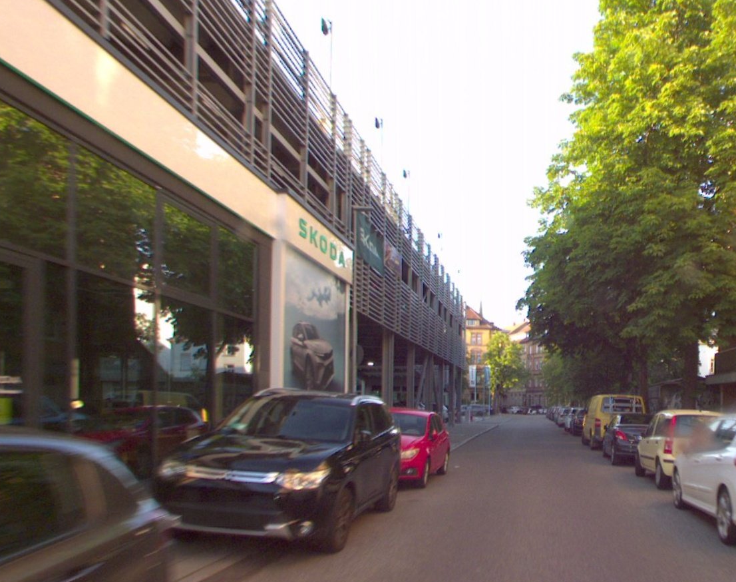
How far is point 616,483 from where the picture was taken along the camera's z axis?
11566mm

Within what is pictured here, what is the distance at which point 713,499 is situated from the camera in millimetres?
6650

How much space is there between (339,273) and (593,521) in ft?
38.6

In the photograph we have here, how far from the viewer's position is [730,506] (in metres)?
5.98

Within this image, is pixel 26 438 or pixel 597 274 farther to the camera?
pixel 597 274

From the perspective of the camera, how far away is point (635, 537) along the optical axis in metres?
6.49

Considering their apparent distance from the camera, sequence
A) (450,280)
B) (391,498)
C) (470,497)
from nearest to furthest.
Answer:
1. (391,498)
2. (470,497)
3. (450,280)

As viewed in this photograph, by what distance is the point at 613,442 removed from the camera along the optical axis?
16.1 metres

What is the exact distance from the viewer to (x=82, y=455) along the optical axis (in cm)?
332

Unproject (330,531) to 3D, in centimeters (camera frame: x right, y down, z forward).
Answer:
(-36, 239, 654)

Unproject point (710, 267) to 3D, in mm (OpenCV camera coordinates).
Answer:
(9076, -788, 15932)

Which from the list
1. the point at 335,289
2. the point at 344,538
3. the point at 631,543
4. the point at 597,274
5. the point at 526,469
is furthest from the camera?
the point at 597,274

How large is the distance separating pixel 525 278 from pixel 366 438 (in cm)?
3085

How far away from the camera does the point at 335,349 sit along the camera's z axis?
1824cm

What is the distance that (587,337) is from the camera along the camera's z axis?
38.1 m

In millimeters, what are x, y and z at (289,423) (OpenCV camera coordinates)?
(-951, 1718, 8851)

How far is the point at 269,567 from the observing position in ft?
20.4

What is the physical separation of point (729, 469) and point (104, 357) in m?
32.3

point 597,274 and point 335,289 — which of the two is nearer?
point 335,289

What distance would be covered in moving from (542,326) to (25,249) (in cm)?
3327

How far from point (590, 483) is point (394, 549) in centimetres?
635

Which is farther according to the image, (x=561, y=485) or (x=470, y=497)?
(x=561, y=485)

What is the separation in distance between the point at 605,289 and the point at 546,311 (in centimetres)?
1402
